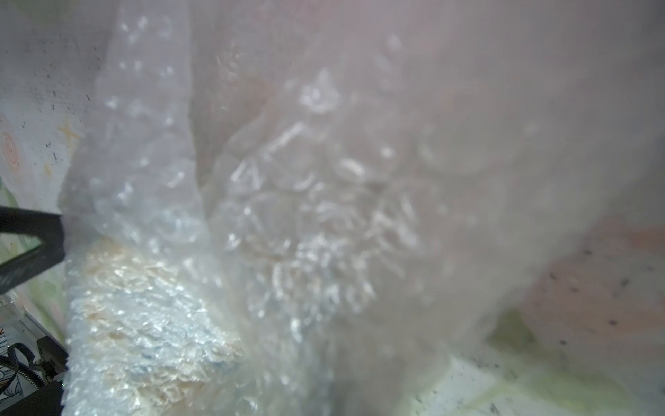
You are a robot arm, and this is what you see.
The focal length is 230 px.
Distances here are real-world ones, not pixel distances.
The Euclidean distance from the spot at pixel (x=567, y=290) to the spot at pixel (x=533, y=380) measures 36 mm.
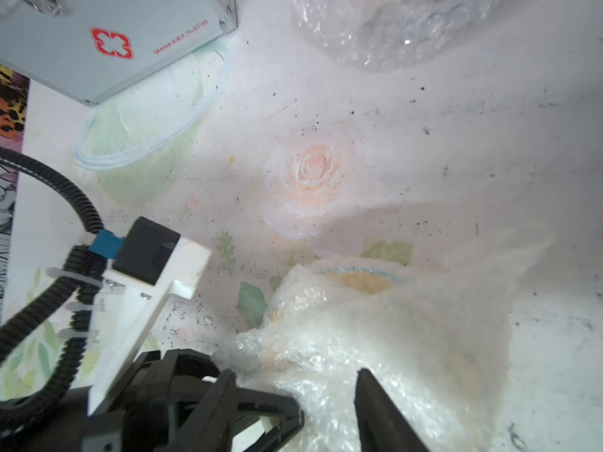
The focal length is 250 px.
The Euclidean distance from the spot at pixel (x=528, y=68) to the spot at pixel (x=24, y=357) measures 652 mm.
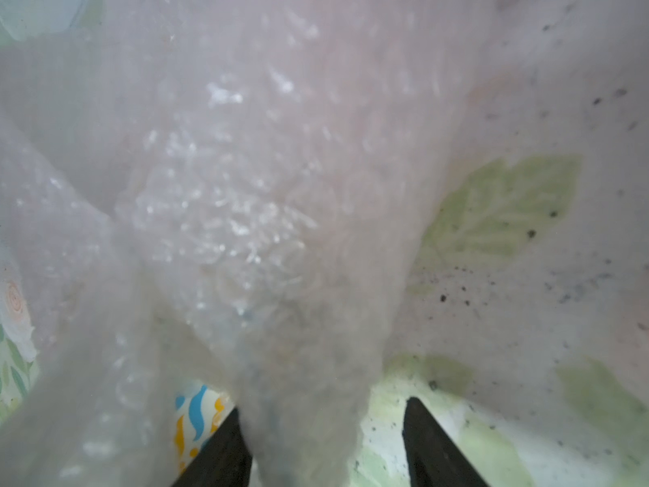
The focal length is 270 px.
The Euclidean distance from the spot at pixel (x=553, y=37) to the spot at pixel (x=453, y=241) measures 57 mm.
